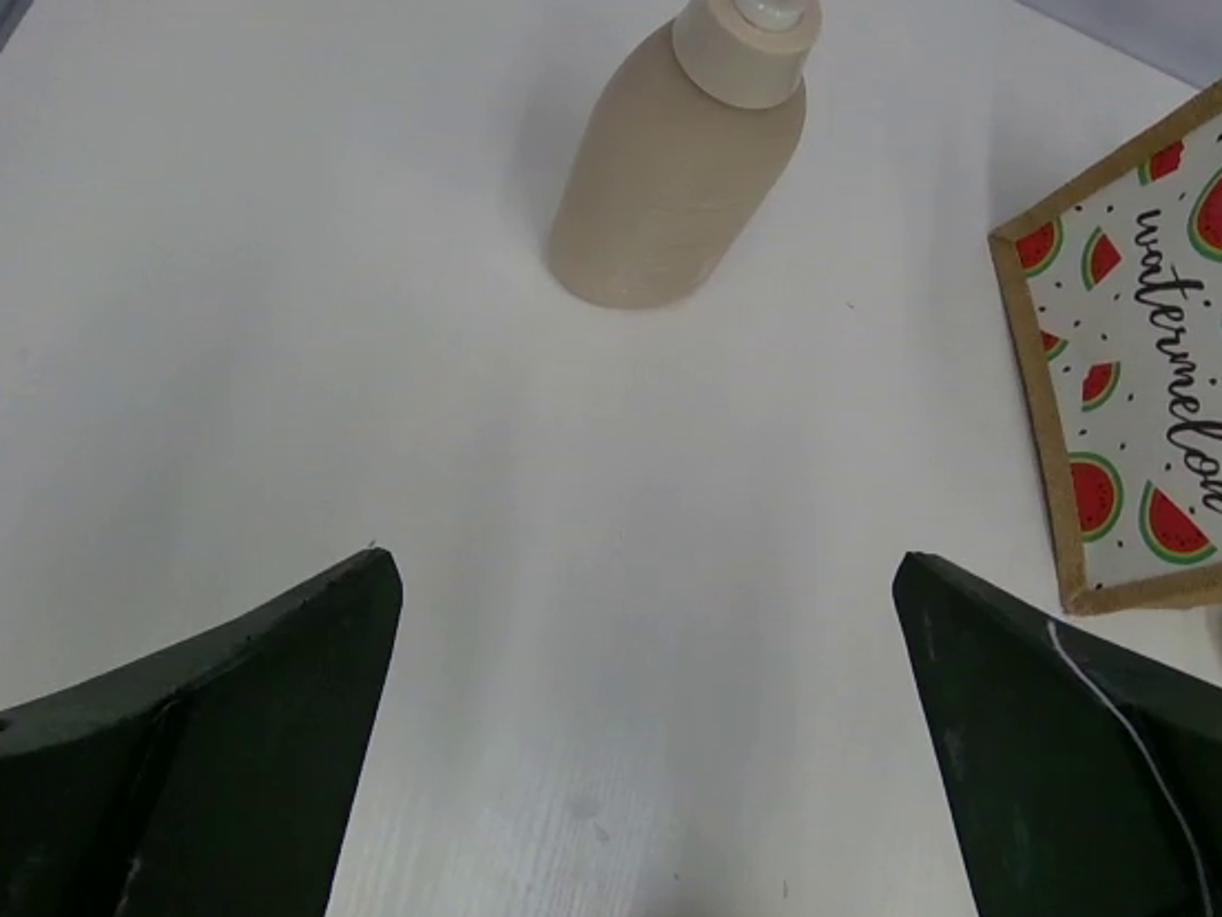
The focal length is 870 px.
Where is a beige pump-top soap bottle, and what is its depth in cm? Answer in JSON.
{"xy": [696, 120], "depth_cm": 29.2}
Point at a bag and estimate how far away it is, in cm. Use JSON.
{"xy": [1203, 455], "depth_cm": 37.8}
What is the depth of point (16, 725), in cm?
7.6
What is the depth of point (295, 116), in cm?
39.0
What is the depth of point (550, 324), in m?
0.398
